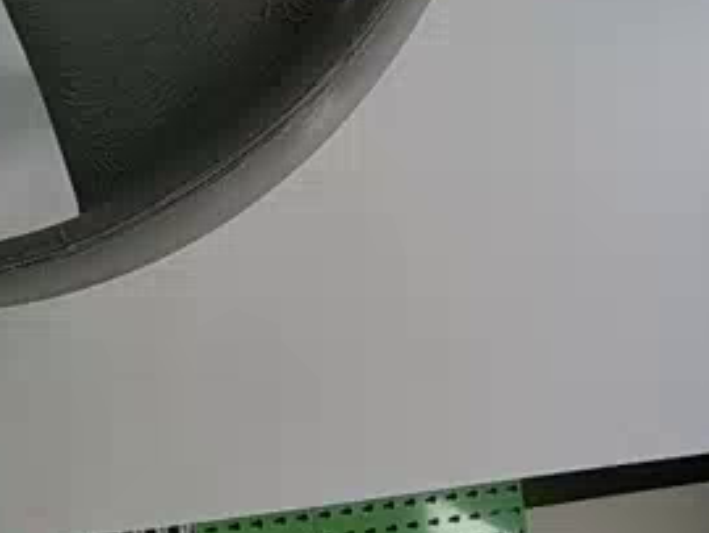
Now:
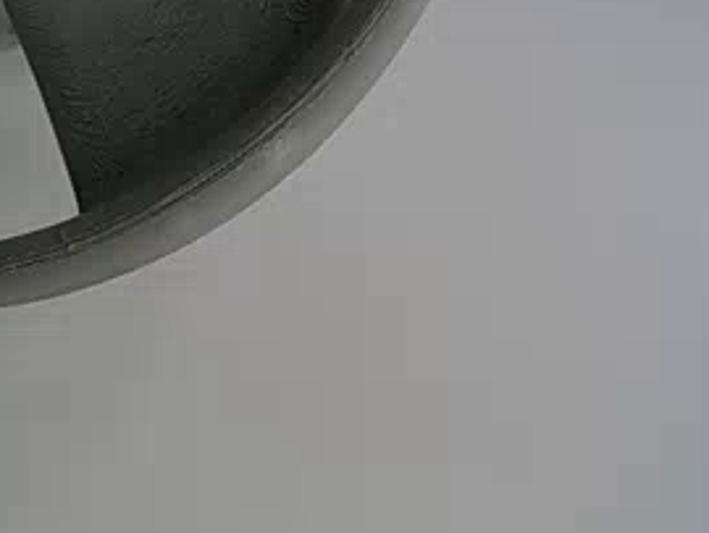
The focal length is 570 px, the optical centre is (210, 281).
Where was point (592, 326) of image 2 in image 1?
[585, 257]
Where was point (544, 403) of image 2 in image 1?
[563, 316]
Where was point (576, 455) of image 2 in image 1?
[591, 350]
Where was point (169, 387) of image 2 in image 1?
[301, 345]
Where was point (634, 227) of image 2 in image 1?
[601, 182]
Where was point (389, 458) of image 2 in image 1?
[465, 372]
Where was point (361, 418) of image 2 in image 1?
[440, 347]
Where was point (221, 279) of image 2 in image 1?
[325, 260]
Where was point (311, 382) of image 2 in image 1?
[401, 325]
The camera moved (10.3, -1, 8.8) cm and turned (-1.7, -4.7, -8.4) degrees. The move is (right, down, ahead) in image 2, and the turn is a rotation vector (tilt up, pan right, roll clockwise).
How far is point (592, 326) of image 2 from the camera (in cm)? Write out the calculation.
Same point in image 1: (585, 257)
Lens distortion: small
Corrected for the turn = (585, 257) rotated by (1.7, 4.7, 8.4) degrees = (657, 300)
Shift in x = 657 - 592 = 65 px
Pixels from centre = 657 - 210 = 447 px
Depth = (focal length * move right - pixels from centre * move ahead) / shift = (570 * 10.3 - 447 * 8.8) / 65 = (5871 - 3933.6) / 65 = 1937.4 / 65 = 29.8 cm
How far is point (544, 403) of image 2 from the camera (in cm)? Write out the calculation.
Same point in image 1: (563, 316)
Lens distortion: small
Corrected for the turn = (563, 316) rotated by (1.7, 4.7, 8.4) degrees = (622, 358)
Shift in x = 622 - 544 = 78 px
Pixels from centre = 622 - 210 = 412 px
Depth = (focal length * move right - pixels from centre * move ahead) / shift = (570 * 10.3 - 412 * 8.8) / 78 = (5871 - 3625.6) / 78 = 2245.4 / 78 = 28.8 cm
